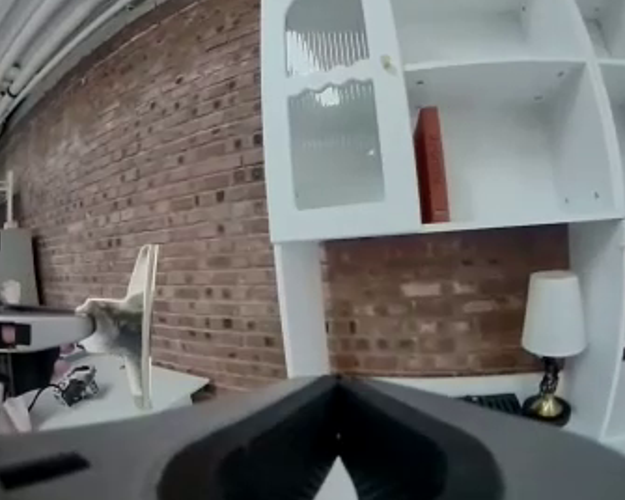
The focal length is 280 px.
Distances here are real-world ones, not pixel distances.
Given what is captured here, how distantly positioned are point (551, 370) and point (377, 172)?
0.64 metres

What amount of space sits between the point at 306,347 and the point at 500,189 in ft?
2.11

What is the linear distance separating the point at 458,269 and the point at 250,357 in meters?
0.78

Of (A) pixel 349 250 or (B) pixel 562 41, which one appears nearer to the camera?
(B) pixel 562 41

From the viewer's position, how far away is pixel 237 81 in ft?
3.07

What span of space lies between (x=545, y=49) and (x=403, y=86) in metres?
0.44

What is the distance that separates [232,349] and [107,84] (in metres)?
1.50

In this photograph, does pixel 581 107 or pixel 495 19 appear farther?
pixel 495 19

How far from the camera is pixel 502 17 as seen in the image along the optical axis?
550 mm

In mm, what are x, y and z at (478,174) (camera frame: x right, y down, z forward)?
(427, -197, 638)

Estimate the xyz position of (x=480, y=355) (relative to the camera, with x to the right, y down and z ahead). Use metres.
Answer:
(0.494, 0.322, 0.725)

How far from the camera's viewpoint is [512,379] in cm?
63.0

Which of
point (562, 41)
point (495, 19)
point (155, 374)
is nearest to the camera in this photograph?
point (562, 41)

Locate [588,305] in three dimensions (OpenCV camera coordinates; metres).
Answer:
(0.625, 0.134, 0.463)

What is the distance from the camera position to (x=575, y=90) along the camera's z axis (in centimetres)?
39.3

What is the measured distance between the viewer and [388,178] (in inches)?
18.96

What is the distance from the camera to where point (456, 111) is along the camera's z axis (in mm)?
634

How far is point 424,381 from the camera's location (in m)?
0.72

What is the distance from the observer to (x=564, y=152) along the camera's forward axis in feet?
1.61

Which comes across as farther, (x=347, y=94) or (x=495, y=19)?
(x=495, y=19)

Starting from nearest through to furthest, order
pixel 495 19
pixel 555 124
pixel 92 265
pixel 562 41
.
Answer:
pixel 562 41, pixel 555 124, pixel 495 19, pixel 92 265

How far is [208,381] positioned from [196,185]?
0.77 metres

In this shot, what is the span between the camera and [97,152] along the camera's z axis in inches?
49.67
